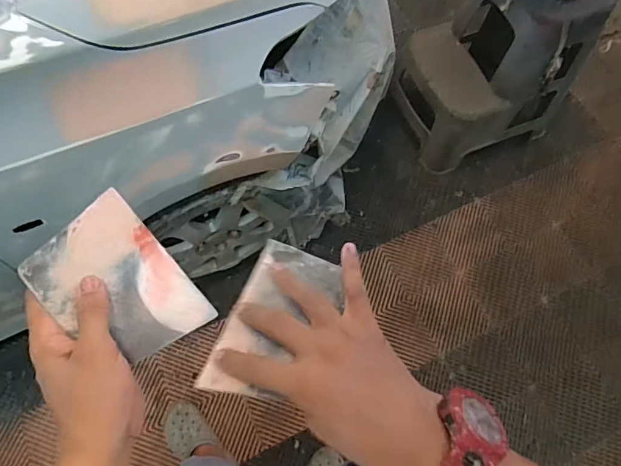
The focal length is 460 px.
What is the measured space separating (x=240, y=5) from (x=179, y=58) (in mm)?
146

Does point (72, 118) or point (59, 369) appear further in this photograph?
point (72, 118)

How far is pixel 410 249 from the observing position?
62.74 inches

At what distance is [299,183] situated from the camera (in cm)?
119.5

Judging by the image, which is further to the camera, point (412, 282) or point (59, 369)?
point (412, 282)

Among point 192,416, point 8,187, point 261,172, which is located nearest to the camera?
point 8,187

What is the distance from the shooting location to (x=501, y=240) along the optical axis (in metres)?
1.624

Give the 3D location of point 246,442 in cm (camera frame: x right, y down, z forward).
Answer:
(-18.7, 61.5, 139.5)

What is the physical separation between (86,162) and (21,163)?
3.75 inches

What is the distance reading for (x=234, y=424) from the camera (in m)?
1.414

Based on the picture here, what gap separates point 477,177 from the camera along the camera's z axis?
1690mm

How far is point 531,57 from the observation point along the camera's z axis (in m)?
1.287

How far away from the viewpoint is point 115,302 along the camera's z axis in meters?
0.394

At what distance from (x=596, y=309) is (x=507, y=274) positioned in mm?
290

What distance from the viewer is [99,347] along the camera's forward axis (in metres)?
0.348

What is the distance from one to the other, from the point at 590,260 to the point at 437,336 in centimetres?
59.9

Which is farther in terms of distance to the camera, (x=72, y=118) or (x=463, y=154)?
(x=463, y=154)

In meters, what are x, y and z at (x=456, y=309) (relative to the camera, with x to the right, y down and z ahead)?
(0.488, 0.252, 1.546)

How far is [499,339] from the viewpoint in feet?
4.930

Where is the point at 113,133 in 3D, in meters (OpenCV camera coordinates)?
(-0.343, -0.175, 0.805)

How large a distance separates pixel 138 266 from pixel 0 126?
49.4 cm

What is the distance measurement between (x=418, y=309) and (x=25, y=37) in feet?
4.199

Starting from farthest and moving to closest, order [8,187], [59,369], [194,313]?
[8,187] > [194,313] > [59,369]
